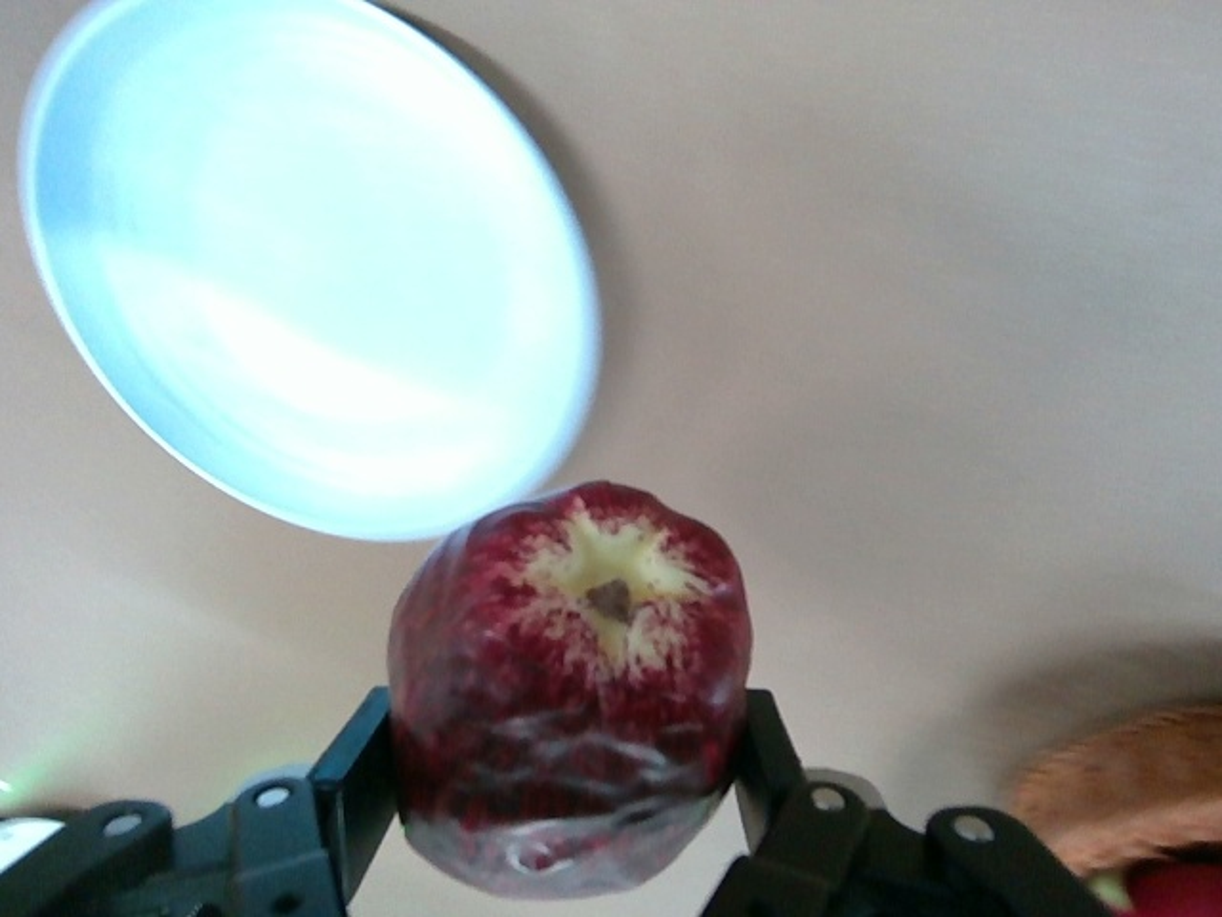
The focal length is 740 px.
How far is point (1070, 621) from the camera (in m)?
0.321
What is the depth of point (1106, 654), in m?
0.329
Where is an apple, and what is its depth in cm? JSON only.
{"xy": [569, 650], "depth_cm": 10.7}
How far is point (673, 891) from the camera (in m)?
0.488
